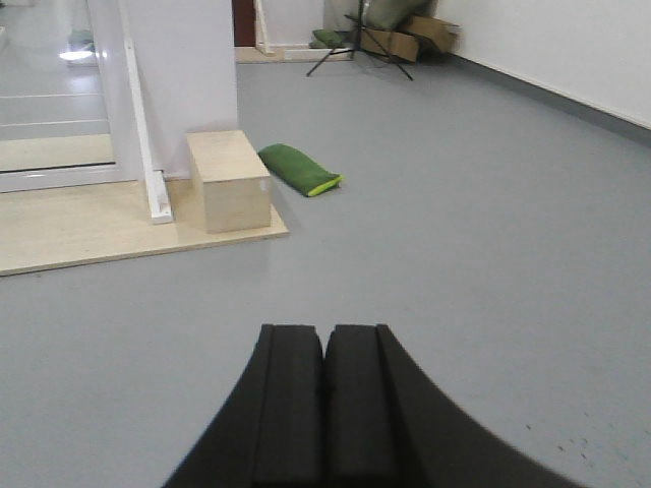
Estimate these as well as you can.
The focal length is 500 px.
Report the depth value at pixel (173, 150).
2157 millimeters.
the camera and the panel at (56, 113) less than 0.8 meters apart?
No.
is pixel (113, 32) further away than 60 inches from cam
Yes.
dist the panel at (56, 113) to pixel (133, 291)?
883 millimeters.
